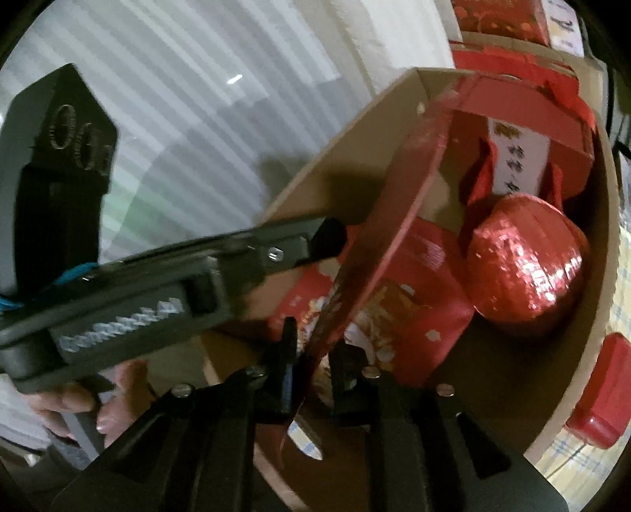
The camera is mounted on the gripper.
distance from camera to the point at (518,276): 96 millimeters.
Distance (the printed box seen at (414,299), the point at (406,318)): 17 millimeters.
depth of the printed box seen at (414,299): 181 millimeters.
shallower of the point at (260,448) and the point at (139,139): The point at (260,448).
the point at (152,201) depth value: 309 millimeters.
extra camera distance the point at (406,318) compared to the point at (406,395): 109 millimeters.
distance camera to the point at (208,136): 295 millimeters.
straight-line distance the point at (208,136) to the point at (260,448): 363 millimeters.
